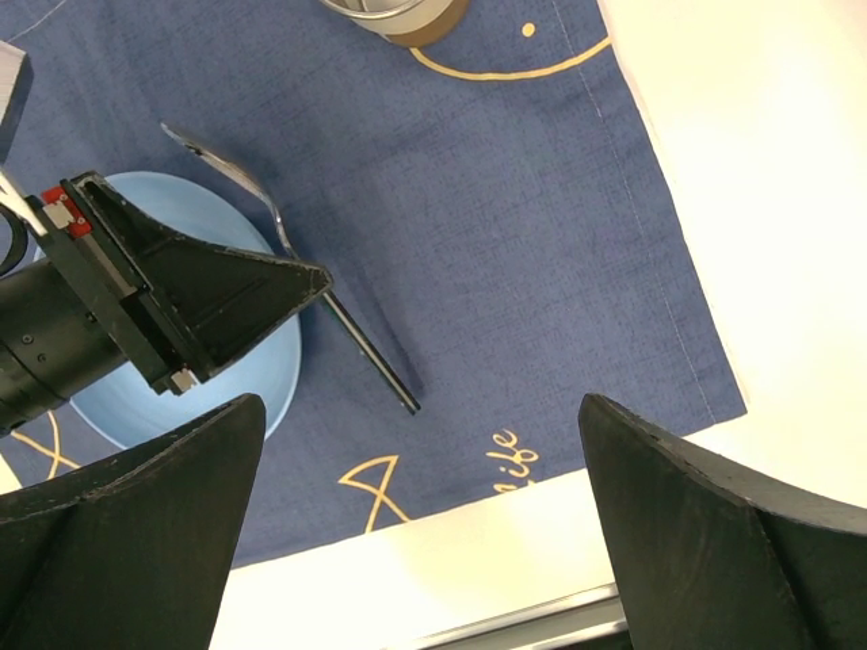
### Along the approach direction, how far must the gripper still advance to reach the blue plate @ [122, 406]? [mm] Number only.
125

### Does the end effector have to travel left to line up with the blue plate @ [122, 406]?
yes

